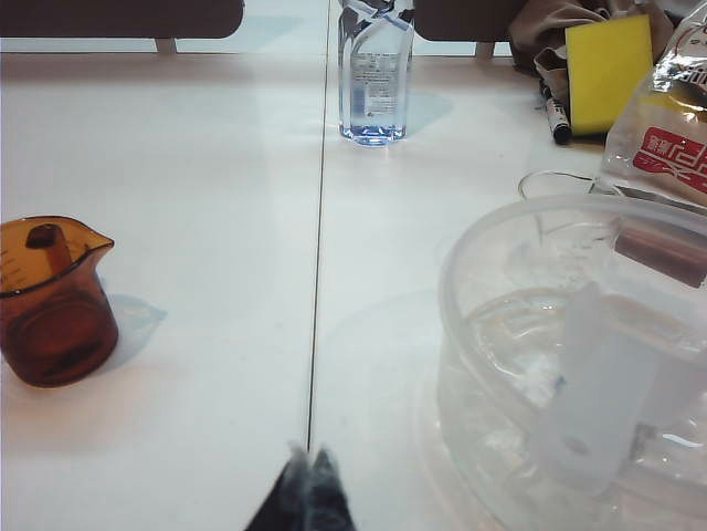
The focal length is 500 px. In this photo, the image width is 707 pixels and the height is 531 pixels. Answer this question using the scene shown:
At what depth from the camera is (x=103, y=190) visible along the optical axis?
0.38 metres

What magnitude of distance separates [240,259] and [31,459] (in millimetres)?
151

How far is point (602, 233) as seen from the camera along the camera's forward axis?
263 mm

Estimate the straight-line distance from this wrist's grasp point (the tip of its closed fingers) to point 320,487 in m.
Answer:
0.12

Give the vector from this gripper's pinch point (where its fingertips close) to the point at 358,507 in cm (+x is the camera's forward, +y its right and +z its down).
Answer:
(10.3, 0.8, 5.8)

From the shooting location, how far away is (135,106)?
50.2cm

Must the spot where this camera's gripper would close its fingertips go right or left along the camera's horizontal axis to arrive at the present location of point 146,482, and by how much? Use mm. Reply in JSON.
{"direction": "left", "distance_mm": 78}

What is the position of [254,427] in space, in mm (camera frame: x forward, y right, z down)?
(225, -47, 73)

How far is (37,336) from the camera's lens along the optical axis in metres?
0.22

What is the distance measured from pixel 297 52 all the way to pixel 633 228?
517 millimetres

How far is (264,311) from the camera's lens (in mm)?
283

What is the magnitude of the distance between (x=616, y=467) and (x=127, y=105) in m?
0.52

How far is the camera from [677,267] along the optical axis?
0.843 feet

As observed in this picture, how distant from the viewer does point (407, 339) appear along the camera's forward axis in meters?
0.27

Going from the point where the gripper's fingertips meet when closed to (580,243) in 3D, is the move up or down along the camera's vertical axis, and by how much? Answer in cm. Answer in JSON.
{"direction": "up", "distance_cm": 4.8}

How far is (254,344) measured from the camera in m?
0.26

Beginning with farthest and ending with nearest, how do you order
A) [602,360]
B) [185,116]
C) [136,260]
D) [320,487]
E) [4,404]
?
1. [185,116]
2. [136,260]
3. [4,404]
4. [320,487]
5. [602,360]

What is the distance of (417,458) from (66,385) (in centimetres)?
16.8

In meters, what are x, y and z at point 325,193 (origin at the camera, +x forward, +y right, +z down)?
(0.384, -0.026, -0.054)

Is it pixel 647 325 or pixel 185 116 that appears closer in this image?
pixel 647 325

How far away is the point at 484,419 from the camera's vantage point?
8.36 inches

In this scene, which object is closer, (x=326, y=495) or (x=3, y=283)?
(x=326, y=495)

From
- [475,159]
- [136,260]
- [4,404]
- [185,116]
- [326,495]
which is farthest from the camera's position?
[185,116]

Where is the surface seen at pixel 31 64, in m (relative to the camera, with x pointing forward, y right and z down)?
(0.594, -0.388, -0.235)

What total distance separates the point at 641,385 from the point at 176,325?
22.0 cm

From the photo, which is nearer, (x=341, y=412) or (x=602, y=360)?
(x=602, y=360)

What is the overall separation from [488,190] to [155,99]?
0.36 metres
